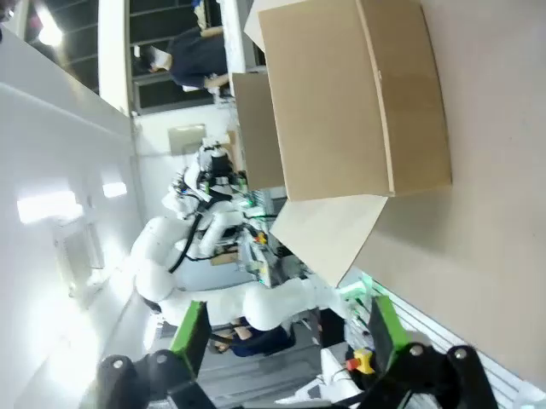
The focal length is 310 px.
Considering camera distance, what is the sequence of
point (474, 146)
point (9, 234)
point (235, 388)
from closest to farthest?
point (474, 146) → point (9, 234) → point (235, 388)

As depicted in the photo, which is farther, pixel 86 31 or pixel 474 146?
pixel 86 31

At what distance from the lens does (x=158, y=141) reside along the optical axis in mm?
5686

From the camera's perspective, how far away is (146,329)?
4.322m

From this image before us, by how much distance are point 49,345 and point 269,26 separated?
2.633 metres

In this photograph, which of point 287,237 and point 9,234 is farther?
point 9,234

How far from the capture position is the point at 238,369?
352.5 cm

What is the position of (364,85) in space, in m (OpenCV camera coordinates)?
(0.102, -0.143, 0.316)

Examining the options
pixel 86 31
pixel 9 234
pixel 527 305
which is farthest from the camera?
pixel 86 31

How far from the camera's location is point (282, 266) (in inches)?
106.61

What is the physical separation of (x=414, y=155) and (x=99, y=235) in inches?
153.87

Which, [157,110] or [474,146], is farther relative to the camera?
[157,110]

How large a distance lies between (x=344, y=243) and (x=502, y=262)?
0.196 metres

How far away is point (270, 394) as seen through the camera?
10.142 feet

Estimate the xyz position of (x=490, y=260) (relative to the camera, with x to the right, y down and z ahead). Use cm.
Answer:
(25.7, 5.6, 29.8)

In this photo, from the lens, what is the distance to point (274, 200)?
253.3cm

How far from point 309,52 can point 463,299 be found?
1.263 feet

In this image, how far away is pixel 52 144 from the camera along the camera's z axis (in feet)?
8.204

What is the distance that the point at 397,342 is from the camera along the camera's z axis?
9.9 centimetres

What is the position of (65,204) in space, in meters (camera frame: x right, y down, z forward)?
(-2.135, -0.092, 2.651)

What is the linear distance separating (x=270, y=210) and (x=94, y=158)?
109.54 inches

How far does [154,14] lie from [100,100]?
10.277ft

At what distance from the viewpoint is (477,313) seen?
12.81 inches
